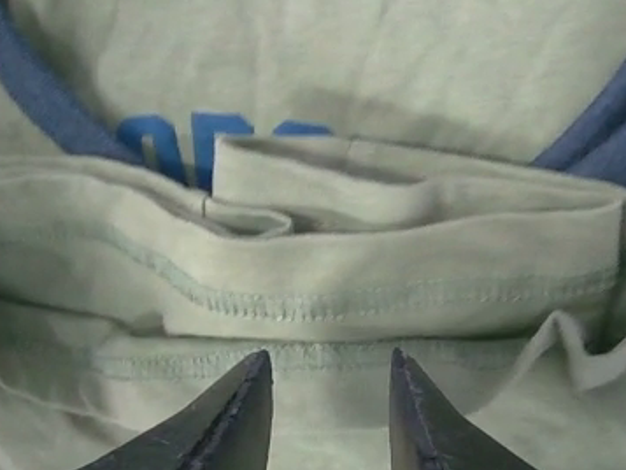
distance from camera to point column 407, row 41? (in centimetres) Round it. 18
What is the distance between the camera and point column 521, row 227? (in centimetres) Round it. 15
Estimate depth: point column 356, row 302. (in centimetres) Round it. 16
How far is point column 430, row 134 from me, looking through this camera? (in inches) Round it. 7
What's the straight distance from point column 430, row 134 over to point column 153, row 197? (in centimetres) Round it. 7
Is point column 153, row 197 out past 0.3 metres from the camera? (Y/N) N
